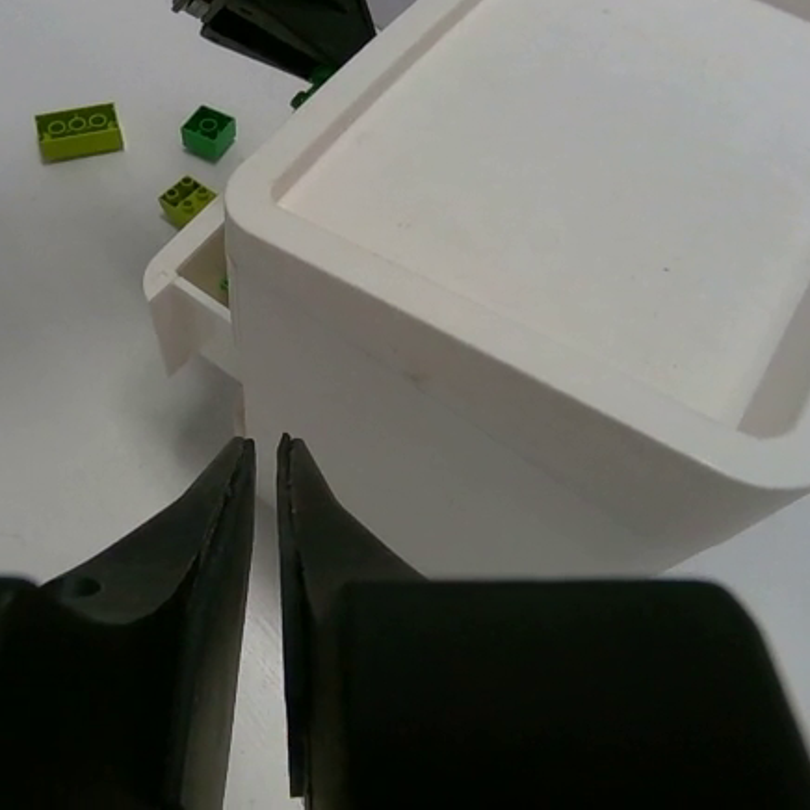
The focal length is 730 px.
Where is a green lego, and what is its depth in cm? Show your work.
Location: (84, 130)
Endpoints: (40, 139), (117, 126)
Span in the image = sqrt((117 - 40)^2 + (139 - 126)^2) = 78 px
Real span ≈ 6.2 cm
Depth = focal length * real span / span in the image = 730 * 6.2 / 78 = 58.0 cm
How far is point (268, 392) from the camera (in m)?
0.319
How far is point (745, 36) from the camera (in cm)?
30.8
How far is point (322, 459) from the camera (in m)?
0.333
